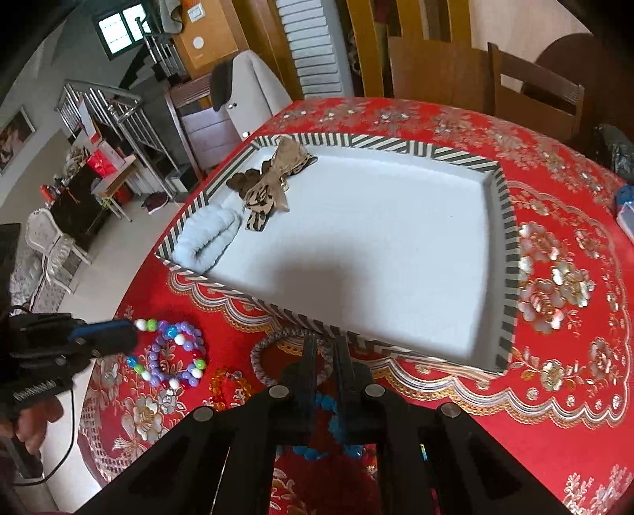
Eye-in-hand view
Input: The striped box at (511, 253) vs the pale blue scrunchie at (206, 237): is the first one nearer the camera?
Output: Yes.
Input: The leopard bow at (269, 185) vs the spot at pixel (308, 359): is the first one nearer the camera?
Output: No.
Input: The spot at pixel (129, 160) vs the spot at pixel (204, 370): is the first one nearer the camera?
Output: No.
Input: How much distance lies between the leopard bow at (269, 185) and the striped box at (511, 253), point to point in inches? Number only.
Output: 9.4
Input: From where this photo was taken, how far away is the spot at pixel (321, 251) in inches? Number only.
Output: 8.7
